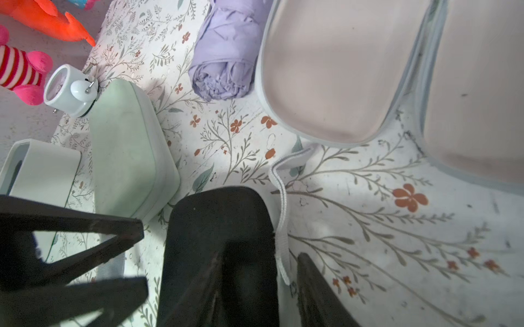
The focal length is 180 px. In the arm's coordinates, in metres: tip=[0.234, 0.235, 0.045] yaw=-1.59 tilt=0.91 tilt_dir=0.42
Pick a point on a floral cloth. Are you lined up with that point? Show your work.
Floral cloth: at (412, 240)
Going straight down, the gripper lands at: (260, 264)
Gap right in the image ~ 0.071 m
Gap up in the image ~ 0.012 m
Image right, in the arm's axes = (cos(yaw), sin(yaw)) = (cos(-1.59), sin(-1.59)) = (-0.019, -1.000)
Image up, in the arm's axes = (-sin(yaw), cos(yaw)) = (1.000, -0.019)
Move = gap right * image right + gap up * image up = 0.071 * (-0.019, -1.000) + 0.012 * (1.000, -0.019) = (0.011, -0.071) m
New position = tip + move = (0.234, 0.235) + (0.011, -0.071) = (0.245, 0.164) m
Distance to move = sqrt(0.011**2 + (-0.071)**2) = 0.072 m
Lined up (within 0.02 m)? 0.072 >= 0.02, so no
